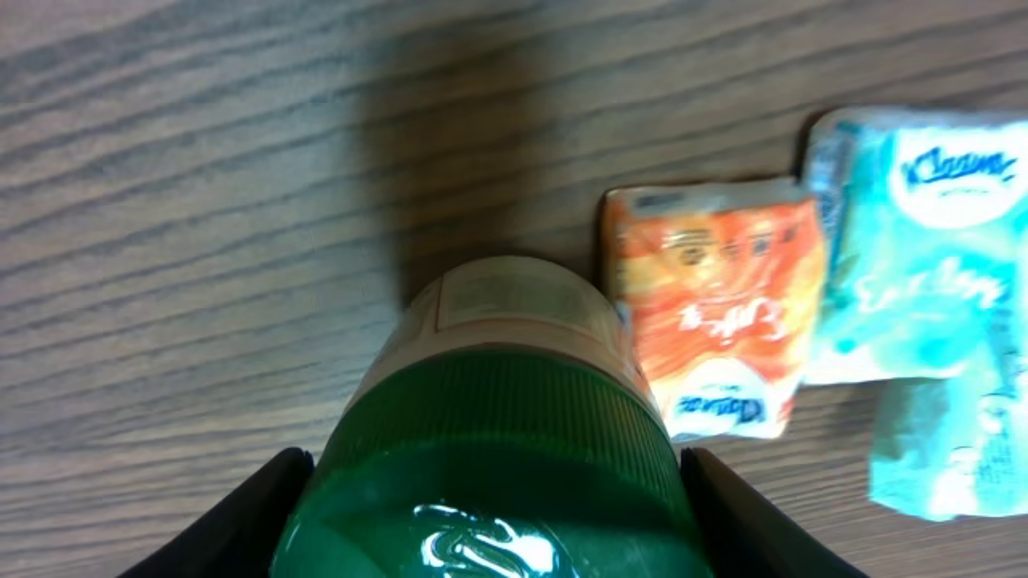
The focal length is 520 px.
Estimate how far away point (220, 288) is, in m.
0.150
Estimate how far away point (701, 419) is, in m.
0.155
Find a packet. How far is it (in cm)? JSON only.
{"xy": [712, 246], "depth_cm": 13.0}
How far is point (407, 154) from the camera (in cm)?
13.9
